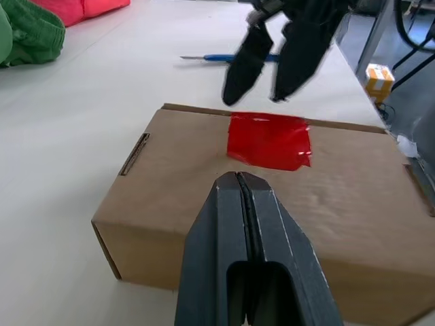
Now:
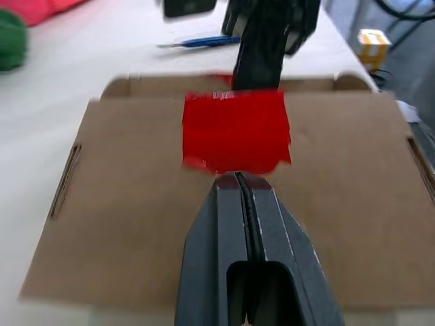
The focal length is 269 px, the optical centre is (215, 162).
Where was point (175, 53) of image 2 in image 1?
[197, 65]
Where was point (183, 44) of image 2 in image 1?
[204, 58]
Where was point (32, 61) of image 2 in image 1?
[64, 58]
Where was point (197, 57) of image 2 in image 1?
[218, 71]
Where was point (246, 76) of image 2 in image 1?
moved
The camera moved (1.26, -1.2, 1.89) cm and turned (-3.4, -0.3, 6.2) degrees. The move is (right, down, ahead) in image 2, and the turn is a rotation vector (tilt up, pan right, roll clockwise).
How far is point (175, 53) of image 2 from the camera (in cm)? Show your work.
Match in image 1: (197, 65)
Lens distortion: small
With the camera's turn undone = (197, 65) rotated by (3.4, 0.3, -6.2) degrees = (187, 49)
Shift in x = 187 − 175 = 12 px
Pixels from centre = 187 − 215 = -28 px
Depth = (focal length × move right − pixels from centre × move ahead) / shift = (269 × 1.26 − (-28) × 1.89) / 12 = (338.94 − (-52.92)) / 12 = 391.86 / 12 = 32.7 cm
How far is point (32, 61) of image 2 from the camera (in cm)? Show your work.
Match in image 1: (64, 58)
Lens distortion: small
With the camera's turn undone = (64, 58) rotated by (3.4, 0.3, -6.2) degrees = (51, 57)
Shift in x = 51 − 32 = 19 px
Pixels from centre = 51 − 215 = -164 px
Depth = (focal length × move right − pixels from centre × move ahead) / shift = (269 × 1.26 − (-164) × 1.89) / 19 = (338.94 − (-309.96)) / 19 = 648.9 / 19 = 34.2 cm
